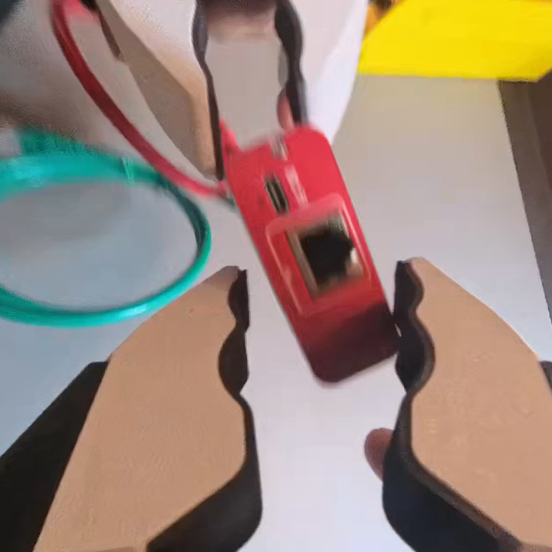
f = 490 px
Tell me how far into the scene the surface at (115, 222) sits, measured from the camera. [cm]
roughly 31 cm
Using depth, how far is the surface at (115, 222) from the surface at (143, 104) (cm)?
roughly 9 cm
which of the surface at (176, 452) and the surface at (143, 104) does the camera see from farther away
the surface at (143, 104)
